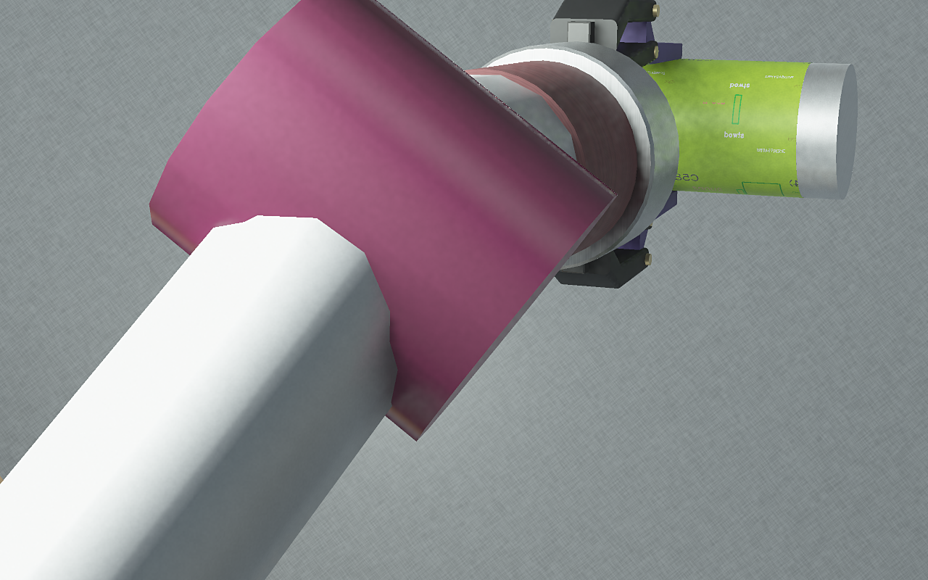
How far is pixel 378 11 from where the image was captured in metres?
0.429

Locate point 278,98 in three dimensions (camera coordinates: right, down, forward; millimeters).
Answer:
(-44, -45, 406)

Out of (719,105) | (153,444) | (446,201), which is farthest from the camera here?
(719,105)

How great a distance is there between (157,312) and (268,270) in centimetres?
2.8

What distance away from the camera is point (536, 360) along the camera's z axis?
5.358 feet

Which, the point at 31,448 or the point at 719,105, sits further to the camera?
the point at 719,105

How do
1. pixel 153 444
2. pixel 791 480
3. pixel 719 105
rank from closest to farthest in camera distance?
pixel 153 444
pixel 719 105
pixel 791 480

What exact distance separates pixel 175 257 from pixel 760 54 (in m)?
0.592

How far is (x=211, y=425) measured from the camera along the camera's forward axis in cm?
38.4

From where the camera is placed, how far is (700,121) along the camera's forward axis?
2.179 ft

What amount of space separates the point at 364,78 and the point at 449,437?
123.1 centimetres

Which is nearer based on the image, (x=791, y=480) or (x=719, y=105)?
(x=719, y=105)

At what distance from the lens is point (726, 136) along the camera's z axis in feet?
2.169

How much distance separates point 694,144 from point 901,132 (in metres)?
1.042

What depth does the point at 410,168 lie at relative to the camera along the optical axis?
15.94 inches

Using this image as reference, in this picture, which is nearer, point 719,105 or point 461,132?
point 461,132

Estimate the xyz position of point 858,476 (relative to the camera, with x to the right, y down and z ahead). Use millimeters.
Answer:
(371, 176, 1624)

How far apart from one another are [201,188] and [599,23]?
0.724 feet

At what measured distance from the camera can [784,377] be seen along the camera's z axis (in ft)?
5.353

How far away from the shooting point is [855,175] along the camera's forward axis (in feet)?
5.404

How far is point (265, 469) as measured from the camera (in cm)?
38.8

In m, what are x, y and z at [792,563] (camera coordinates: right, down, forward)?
(0.308, 0.256, 1.617)

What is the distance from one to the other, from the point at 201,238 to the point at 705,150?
29.1 centimetres
